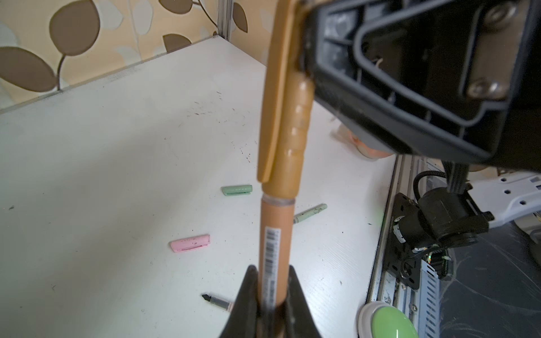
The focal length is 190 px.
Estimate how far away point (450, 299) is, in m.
0.365
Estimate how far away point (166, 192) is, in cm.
33.9
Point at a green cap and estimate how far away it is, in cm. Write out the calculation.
Location: (391, 324)
Edge pixels: (371, 322), (411, 322)
Span in the image = 411 - 371 = 40 px
Physical span ~ 6.3 cm
Depth = focal length * physical span / span in the image = 190 * 6.3 / 40 = 29.9 cm
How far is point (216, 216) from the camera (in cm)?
33.9
